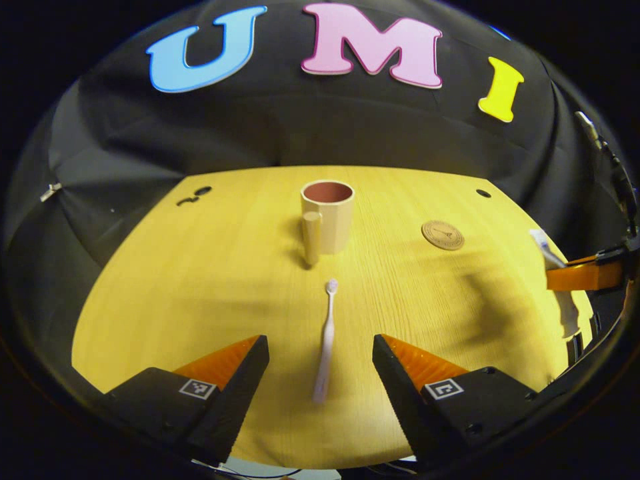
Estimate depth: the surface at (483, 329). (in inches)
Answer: I'd estimate 8.0 in.
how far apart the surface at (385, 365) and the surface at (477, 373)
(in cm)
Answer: Just about 5.8 cm.
